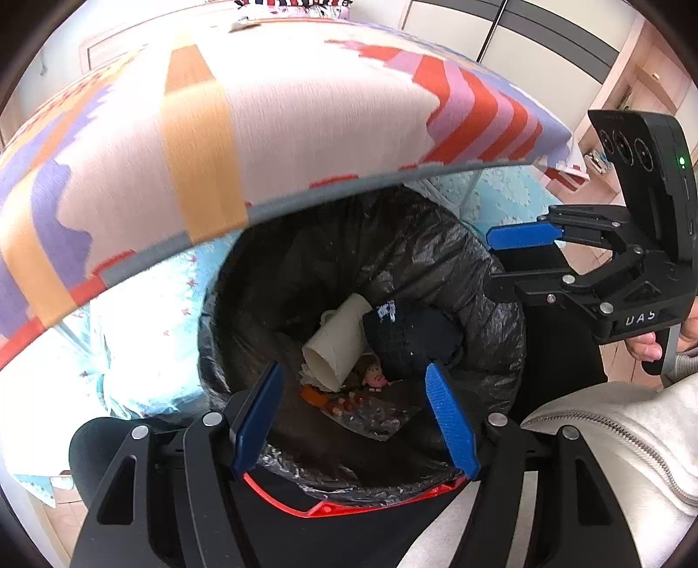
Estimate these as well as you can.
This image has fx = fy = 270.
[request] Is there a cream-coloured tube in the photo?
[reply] Yes, there is a cream-coloured tube.
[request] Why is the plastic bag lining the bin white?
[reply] It's black, not white.
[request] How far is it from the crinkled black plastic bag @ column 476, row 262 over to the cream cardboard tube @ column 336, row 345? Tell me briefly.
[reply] Best guess: 154 mm.
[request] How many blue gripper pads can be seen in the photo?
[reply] Three blue gripper pads can be seen.
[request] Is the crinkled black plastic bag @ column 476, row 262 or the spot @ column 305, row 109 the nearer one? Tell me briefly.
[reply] That's the spot @ column 305, row 109.
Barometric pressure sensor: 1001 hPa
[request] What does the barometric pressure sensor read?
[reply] 1001 hPa
